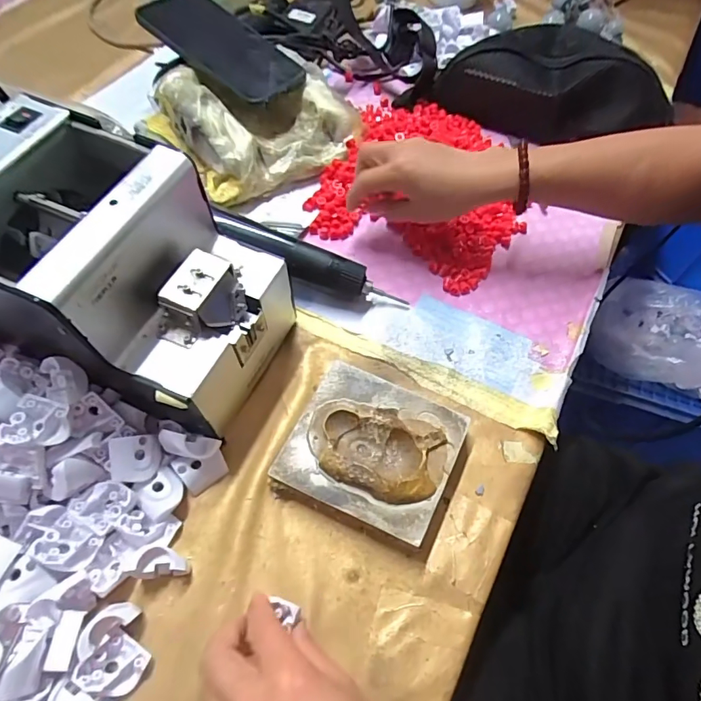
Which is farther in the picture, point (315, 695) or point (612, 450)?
point (612, 450)

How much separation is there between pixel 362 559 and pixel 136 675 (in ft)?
0.494

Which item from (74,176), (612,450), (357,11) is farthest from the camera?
(357,11)

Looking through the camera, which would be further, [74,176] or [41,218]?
[74,176]

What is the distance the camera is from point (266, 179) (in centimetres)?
48.3

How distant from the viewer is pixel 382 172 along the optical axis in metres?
0.401

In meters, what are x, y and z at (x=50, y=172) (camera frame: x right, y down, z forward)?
(-0.201, -0.119, 0.352)

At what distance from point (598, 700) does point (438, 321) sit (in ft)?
1.004

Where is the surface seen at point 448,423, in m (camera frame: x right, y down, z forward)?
(0.074, 0.055, 0.339)

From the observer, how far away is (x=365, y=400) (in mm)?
352

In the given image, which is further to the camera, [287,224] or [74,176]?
[287,224]

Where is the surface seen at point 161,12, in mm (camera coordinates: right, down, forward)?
(-197, -360, 556)

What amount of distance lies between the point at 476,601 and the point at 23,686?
0.265m

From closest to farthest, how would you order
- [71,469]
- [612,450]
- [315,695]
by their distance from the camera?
[315,695]
[71,469]
[612,450]

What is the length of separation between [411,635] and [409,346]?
22.0cm

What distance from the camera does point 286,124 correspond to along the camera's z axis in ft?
1.742

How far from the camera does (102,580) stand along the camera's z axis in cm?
30.3

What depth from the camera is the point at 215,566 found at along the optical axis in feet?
1.033

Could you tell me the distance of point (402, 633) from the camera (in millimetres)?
288

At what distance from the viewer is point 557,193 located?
1.267 feet

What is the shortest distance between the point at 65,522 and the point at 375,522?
0.651 feet

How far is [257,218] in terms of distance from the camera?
47.7 centimetres

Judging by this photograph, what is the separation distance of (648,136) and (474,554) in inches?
13.99
